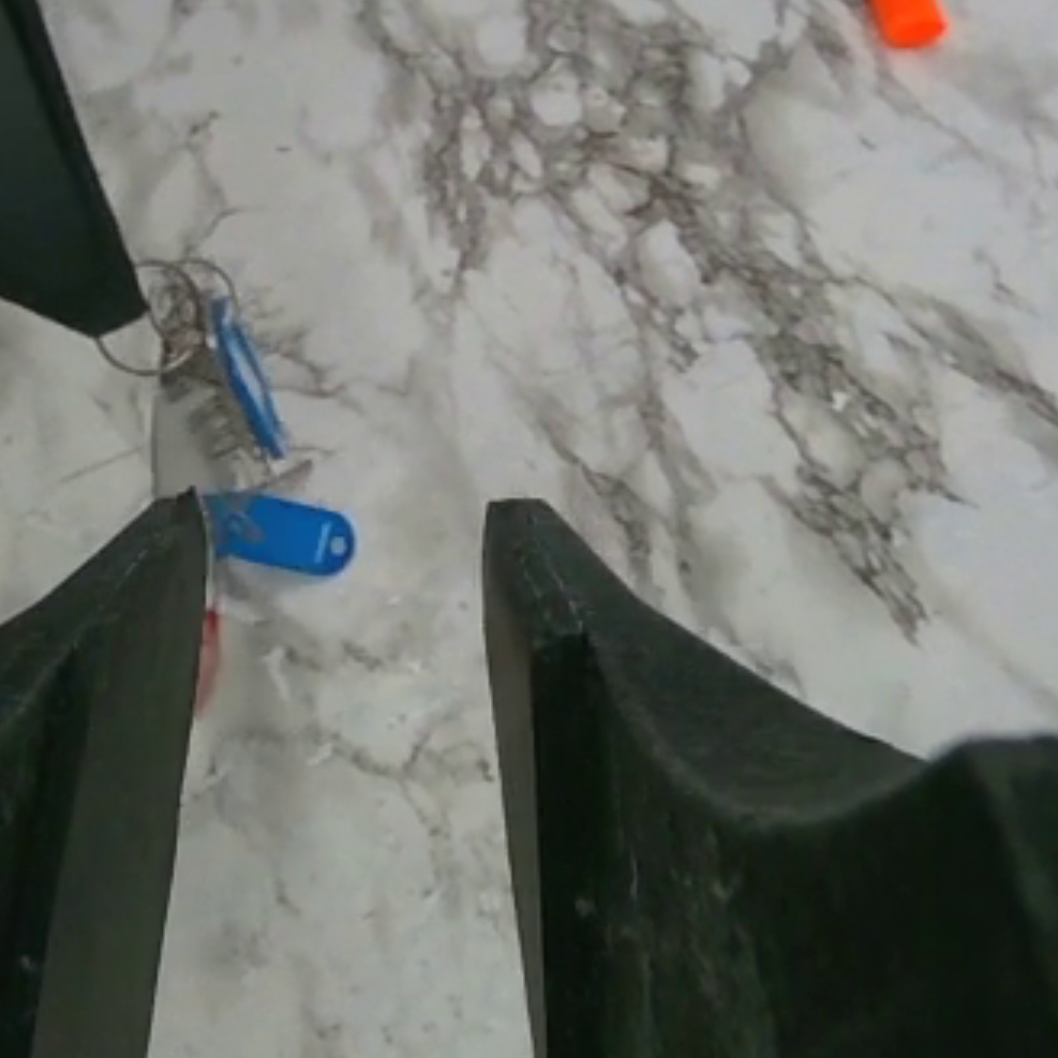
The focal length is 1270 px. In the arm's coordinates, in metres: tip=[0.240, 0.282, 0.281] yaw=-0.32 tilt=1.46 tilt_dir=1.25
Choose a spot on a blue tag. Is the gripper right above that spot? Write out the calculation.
Blue tag: at (236, 348)
Where the gripper would land: (371, 917)
Error right in the picture ≈ -0.050 m
Error up in the picture ≈ 0.196 m
Picture right, in the arm's axes = (cos(yaw), sin(yaw)) = (cos(-0.32), sin(-0.32)) = (0.949, -0.315)
Picture up, in the arm's axes = (-sin(yaw), cos(yaw)) = (0.315, 0.949)
Move = error right × picture right + error up × picture up = -0.050 × (0.949, -0.315) + 0.196 × (0.315, 0.949) = (0.014, 0.202) m
Goal = tip + move = (0.240, 0.282) + (0.014, 0.202) = (0.254, 0.484) m
Distance to move = √(0.014² + 0.202²) = 0.202 m
Lined up (within 0.02 m)? 0.202 ≥ 0.02, so no
